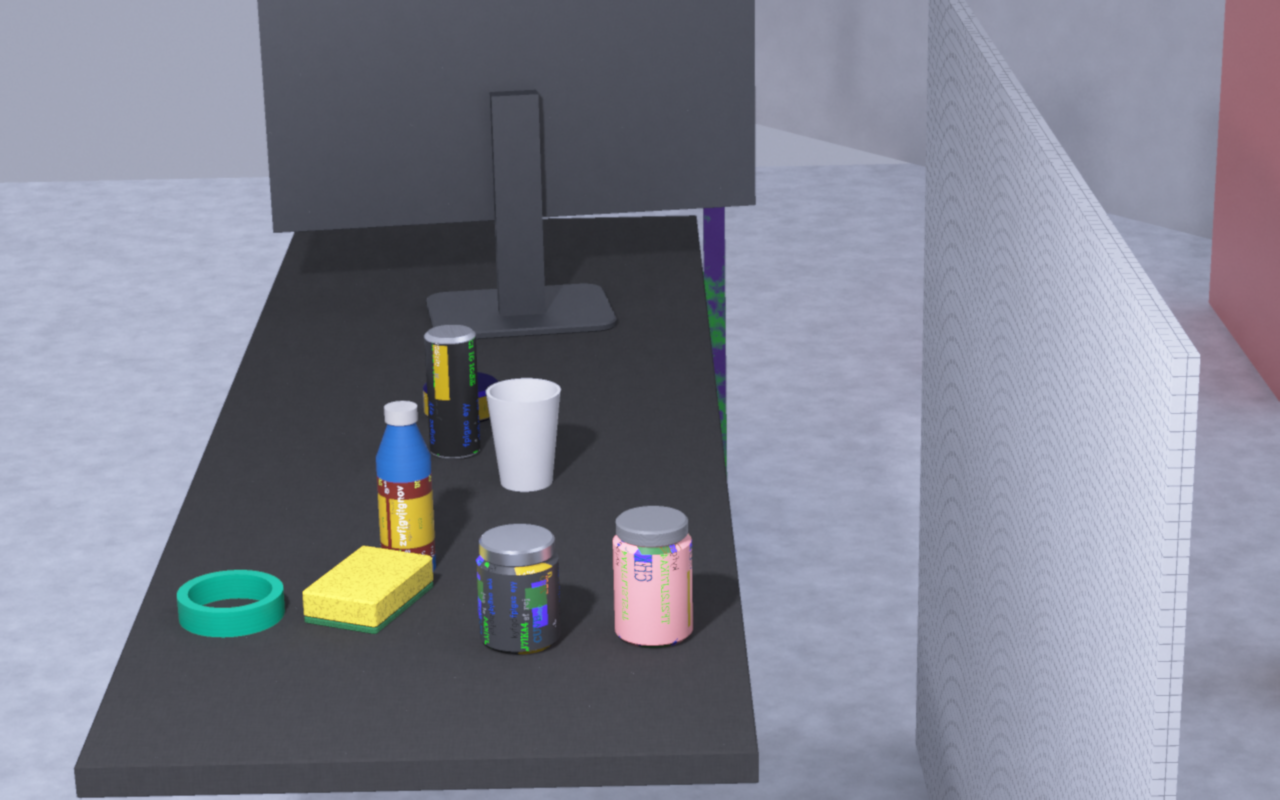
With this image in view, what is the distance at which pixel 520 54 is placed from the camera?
122.16 inches

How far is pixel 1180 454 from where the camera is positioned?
6.639 feet

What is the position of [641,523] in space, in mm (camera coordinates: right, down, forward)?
(1, 107, 2282)

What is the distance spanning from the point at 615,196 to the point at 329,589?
3.116ft

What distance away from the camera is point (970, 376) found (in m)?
3.191

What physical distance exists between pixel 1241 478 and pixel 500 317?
7.092 ft

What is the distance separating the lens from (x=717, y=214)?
4621mm

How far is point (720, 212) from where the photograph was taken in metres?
4.619

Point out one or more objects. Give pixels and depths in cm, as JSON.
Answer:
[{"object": "bottle", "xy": [405, 484], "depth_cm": 242.6}, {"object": "monitor", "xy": [506, 127], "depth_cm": 310.2}]

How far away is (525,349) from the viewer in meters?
3.088

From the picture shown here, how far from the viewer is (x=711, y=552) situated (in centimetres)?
250.3

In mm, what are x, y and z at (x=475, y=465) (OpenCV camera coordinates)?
(-170, 68, 2733)

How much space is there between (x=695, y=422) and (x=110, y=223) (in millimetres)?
4143

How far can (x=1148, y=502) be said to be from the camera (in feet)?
6.913

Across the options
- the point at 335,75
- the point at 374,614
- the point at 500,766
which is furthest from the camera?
the point at 335,75

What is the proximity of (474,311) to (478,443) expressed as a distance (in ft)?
1.535

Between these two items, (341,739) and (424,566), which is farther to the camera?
(424,566)

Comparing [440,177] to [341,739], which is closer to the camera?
[341,739]
